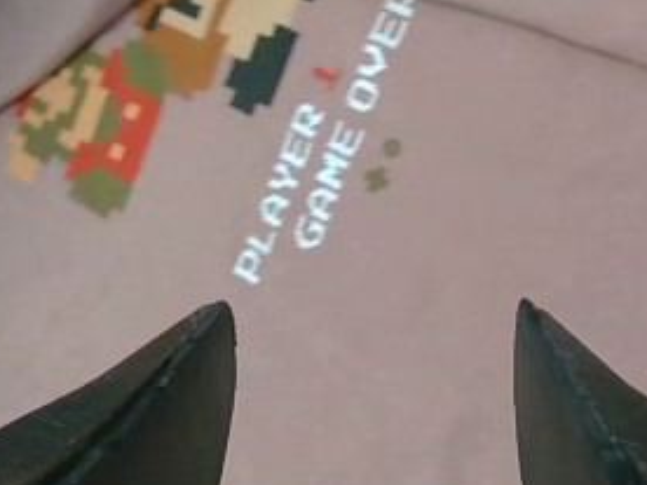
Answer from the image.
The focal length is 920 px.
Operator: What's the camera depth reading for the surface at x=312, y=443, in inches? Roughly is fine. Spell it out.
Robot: fifteen inches
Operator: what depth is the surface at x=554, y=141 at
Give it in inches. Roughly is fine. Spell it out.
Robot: thirteen inches
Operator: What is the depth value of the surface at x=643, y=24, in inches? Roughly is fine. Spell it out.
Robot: twelve inches
